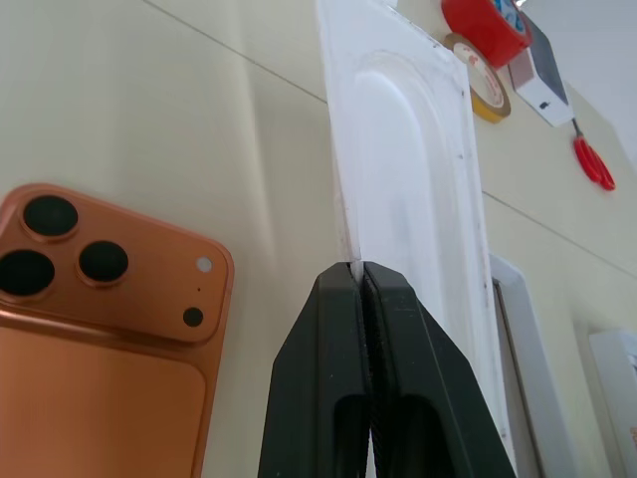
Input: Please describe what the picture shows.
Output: The picture shows a dark gripper at the edge of a white tray-like piece over a pale tabletop, with an orange smartphone to the left and rolls of tape, a red-handled tool and white boxes to the right.
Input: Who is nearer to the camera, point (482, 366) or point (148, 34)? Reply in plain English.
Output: Pretty sure it's point (482, 366).
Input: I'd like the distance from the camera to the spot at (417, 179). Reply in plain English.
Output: About 15.9 centimeters from the camera.
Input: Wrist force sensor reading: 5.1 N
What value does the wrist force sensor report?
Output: The wrist force sensor reports 5.1 N.
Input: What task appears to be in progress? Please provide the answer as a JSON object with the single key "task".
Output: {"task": "handling a white plastic tray-like piece with the gripper"}
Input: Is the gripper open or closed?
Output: The gripper appears to be closed, with its jaws together.
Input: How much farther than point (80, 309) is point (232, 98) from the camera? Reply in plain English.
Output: My estimate is 9.4 centimeters.
